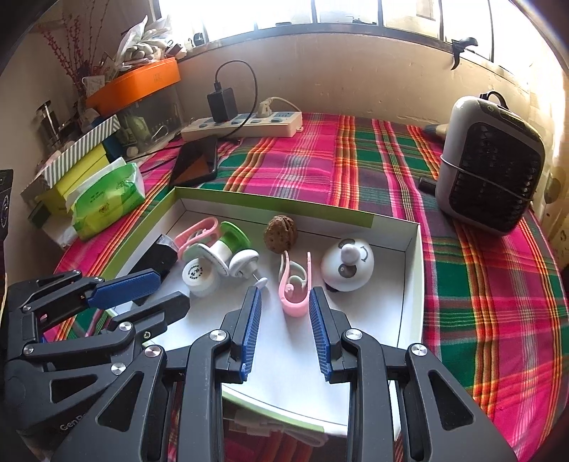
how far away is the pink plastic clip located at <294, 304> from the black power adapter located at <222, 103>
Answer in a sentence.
A string stretched from the black power adapter located at <222, 103> to the pink plastic clip located at <294, 304> would measure 38.6 cm.
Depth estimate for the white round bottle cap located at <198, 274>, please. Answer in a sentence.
The distance from the camera to the white round bottle cap located at <198, 274> is 15.6 cm.
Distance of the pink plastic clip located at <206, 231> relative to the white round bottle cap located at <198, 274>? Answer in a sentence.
The direct distance between the white round bottle cap located at <198, 274> and the pink plastic clip located at <206, 231> works out to 4.5 cm.
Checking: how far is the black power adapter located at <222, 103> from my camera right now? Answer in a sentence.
Seen from the camera, the black power adapter located at <222, 103> lies at a depth of 34.7 cm.
